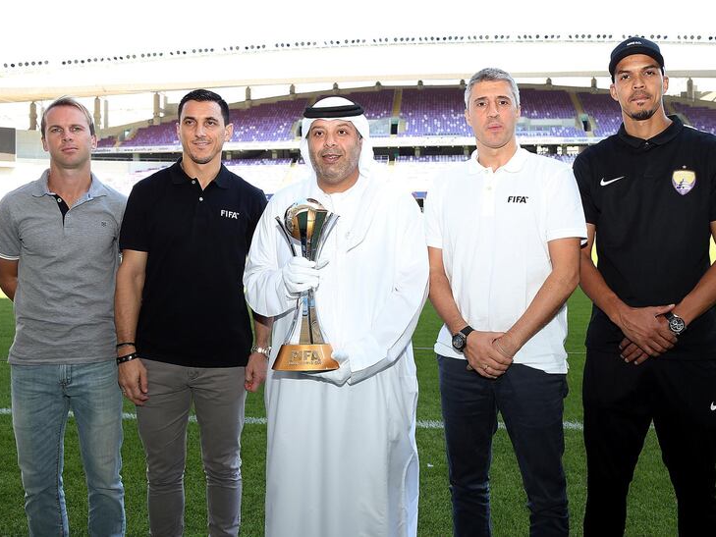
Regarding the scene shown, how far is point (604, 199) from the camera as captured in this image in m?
3.19

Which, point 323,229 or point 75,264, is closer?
point 323,229

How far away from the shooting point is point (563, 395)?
3.14 meters

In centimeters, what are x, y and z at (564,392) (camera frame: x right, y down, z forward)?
(88, 53, 314)

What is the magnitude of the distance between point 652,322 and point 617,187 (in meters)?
0.61

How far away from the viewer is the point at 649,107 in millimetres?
3151

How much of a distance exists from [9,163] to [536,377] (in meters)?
45.3

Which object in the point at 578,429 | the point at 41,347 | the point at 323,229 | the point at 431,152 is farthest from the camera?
the point at 431,152

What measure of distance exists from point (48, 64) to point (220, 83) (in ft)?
32.3

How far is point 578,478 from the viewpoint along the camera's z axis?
4622 mm

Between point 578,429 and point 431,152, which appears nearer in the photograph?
point 578,429

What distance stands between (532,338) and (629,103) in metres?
1.12

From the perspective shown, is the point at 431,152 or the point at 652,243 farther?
the point at 431,152

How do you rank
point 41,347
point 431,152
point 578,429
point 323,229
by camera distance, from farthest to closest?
point 431,152 > point 578,429 > point 41,347 > point 323,229

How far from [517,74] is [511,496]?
37.5 m

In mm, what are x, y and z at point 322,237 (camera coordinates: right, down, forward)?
(-136, -121, 2839)

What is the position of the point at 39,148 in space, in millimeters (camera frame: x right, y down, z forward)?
(-19375, -7298, 45143)

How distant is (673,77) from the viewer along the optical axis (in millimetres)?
38726

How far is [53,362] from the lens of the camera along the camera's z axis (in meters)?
3.29

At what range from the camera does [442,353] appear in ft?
10.7

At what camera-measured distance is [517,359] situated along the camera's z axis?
122 inches

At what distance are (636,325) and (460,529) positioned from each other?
45.5 inches

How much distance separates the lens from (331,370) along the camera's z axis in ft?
9.25
